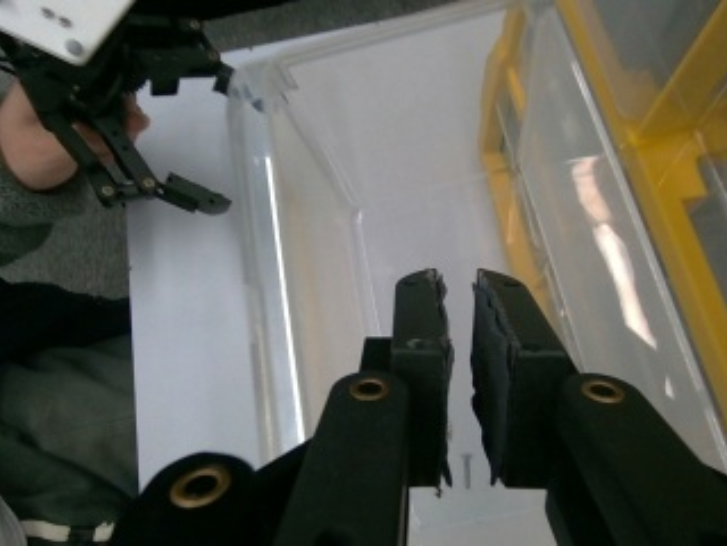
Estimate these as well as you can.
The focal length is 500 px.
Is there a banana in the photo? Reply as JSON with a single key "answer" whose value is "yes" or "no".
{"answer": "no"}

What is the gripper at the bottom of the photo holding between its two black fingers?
Nothing

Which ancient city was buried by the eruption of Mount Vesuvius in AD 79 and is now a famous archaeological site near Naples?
The city was Pompeii.

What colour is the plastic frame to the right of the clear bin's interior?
Yellow

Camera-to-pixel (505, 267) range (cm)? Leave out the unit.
38.8

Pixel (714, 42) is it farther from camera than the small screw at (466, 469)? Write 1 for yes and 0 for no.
0

